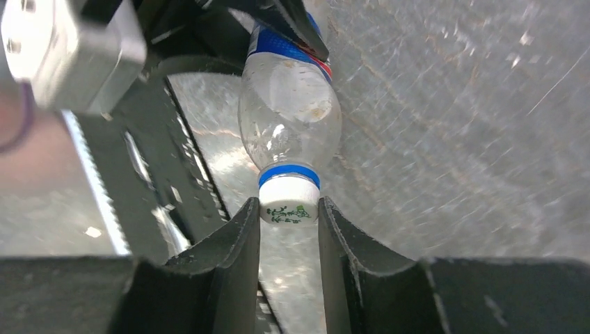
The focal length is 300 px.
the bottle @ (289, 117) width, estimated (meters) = 0.059
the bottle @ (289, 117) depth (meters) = 0.159
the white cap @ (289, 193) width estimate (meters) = 0.027
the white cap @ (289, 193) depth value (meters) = 0.136
